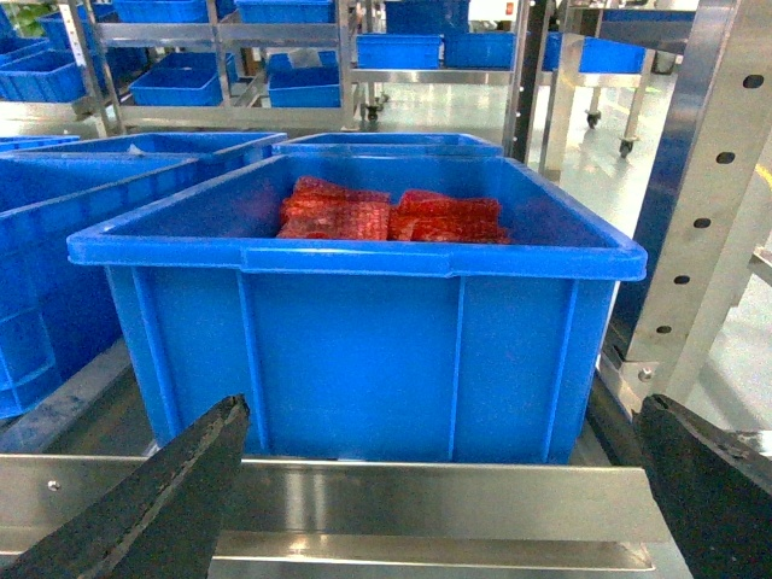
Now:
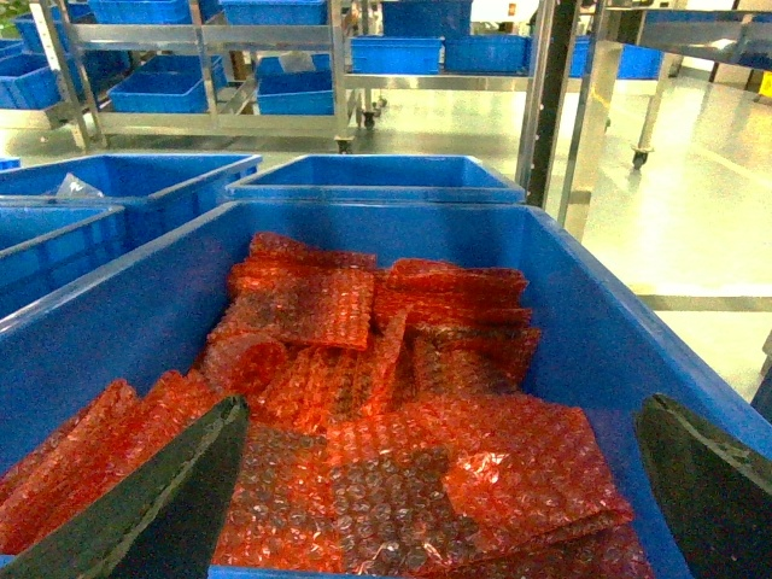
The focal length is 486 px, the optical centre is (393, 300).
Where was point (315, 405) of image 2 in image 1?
hidden
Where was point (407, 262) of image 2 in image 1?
[413, 193]
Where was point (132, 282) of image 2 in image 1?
[231, 190]
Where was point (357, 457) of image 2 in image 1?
hidden
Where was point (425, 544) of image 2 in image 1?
hidden
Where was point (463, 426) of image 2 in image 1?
hidden
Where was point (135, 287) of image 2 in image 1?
[232, 194]
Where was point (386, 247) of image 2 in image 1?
[397, 189]
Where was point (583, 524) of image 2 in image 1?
hidden
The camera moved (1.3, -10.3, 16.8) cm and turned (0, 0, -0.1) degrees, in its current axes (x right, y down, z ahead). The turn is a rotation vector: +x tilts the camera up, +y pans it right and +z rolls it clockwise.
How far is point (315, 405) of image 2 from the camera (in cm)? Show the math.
Match in image 1: hidden, so can't triangulate
Depth by eye ≈ 32.8 cm
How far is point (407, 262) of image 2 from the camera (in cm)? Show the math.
Match in image 1: (413, 193)
Lens distortion: small
Without the rotation = (413, 193) rotated by (0, 0, 0.1) degrees = (413, 193)
Disparity in y = 193 − 262 = -69 px
Pixels from centre = 193 − 300 = -107 px
Depth = (focal length × move down − pixels from centre × move ahead) / disparity = (486 × (-10.3) − (-107) × 16.8) / (-69) = (-5005.8 − (-1797.6)) / (-69) = -3208.2 / (-69) = 46.5 cm
